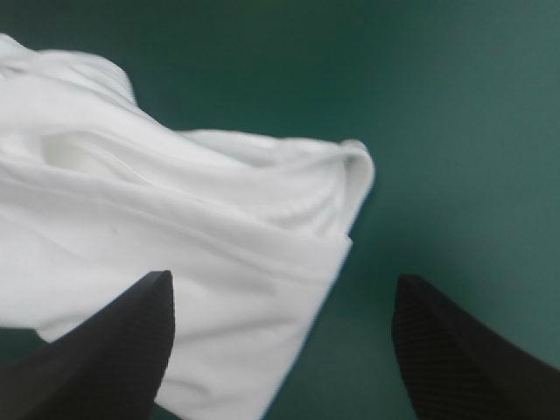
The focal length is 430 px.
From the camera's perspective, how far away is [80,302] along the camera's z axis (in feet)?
0.73

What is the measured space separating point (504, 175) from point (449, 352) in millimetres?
138

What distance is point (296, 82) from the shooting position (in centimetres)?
23.3

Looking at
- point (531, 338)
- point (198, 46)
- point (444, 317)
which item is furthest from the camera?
point (198, 46)

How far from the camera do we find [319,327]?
0.713 feet

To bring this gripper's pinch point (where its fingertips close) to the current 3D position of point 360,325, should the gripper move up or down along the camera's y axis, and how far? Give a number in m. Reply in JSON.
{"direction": "down", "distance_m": 0.035}

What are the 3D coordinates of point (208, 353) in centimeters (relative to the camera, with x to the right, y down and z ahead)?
(-3.6, 8.5, 22.4)

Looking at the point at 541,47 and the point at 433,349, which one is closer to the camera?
the point at 433,349

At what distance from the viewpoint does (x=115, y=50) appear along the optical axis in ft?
0.87

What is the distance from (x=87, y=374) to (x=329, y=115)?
178 mm

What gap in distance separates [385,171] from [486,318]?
0.08 metres

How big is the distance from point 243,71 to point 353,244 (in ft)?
0.37

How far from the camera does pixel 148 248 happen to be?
22.2 centimetres

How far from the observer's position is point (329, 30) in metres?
0.23

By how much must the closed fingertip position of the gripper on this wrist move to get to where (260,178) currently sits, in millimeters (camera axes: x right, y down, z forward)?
(-11, -38, 92)

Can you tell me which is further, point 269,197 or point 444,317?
point 269,197

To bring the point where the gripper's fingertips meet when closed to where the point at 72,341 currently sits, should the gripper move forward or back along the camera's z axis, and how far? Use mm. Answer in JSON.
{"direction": "back", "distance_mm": 40}

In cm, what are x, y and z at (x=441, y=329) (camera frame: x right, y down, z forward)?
(3.4, 2.9, 9.1)

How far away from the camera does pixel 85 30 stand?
10.71 inches

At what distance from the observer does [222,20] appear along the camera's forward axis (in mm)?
249

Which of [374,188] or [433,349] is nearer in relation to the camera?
[433,349]

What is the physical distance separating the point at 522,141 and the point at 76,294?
0.23 m

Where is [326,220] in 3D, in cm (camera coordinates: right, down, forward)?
(2.4, 1.5, 21.7)

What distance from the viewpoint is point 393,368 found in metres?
0.21

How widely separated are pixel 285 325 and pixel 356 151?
9.4cm

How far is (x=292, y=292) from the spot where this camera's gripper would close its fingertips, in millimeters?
93

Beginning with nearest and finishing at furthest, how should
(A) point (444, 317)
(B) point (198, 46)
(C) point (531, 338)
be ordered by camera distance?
(A) point (444, 317) → (C) point (531, 338) → (B) point (198, 46)
